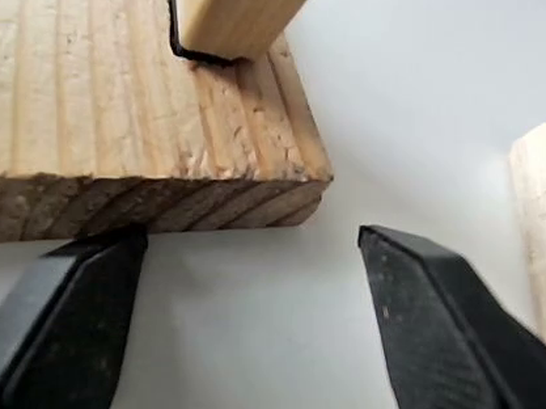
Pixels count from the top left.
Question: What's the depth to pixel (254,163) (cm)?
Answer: 8.7 cm

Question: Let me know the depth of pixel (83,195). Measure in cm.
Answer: 7.7 cm

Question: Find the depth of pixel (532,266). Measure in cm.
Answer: 13.2 cm

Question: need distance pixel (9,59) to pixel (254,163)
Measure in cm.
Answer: 5.3 cm

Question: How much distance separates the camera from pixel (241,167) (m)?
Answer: 0.085 m

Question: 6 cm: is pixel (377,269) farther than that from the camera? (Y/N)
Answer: Y

